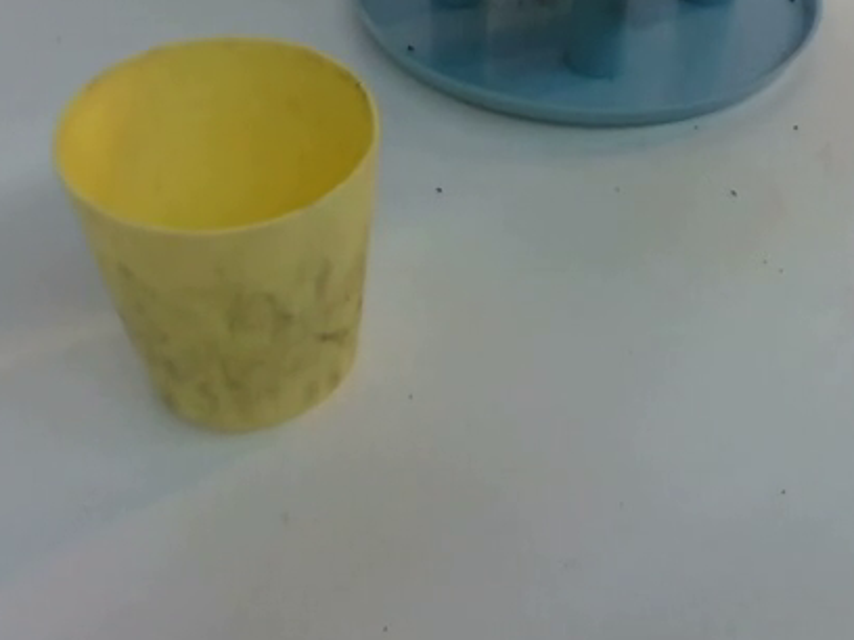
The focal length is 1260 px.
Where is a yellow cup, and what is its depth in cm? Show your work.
Pixel: (212, 155)
Endpoints: (176, 44), (326, 396)
Size in the image = √((326 − 176)² + (396 − 44)²) = 383 px
Real size ≈ 10.0 cm
Depth = focal length × real size / size in the image = 1260 × 10.0 / 383 = 32.9 cm
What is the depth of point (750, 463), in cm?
34.0
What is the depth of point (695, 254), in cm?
39.9
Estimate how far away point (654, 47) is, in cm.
48.3
